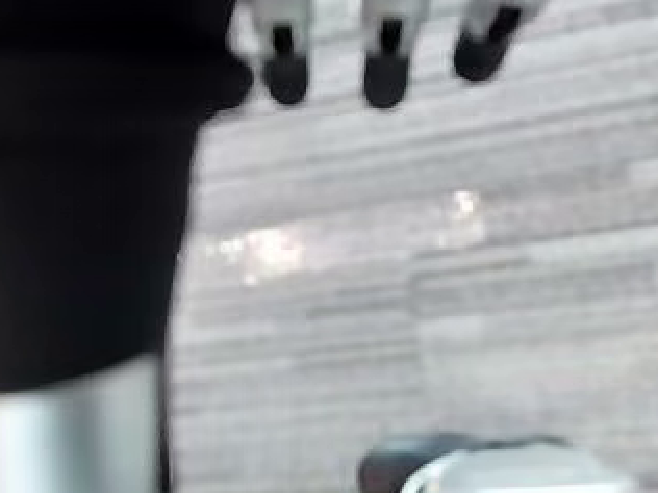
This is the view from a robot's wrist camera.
> What depth does the camera see the spot at pixel [257, 256] at?
A: 1.79 metres
B: 1.04 metres
C: 0.60 metres
D: 0.35 metres
C
> Say which is more distant from the camera: the spot at pixel [380, 369] or the spot at pixel [228, 7].
A: the spot at pixel [228, 7]
B: the spot at pixel [380, 369]
B
> How far into the scene is the spot at pixel [548, 236], counting from the camera?
A: 0.84 metres
B: 0.37 metres
C: 0.25 metres
D: 0.56 metres
D
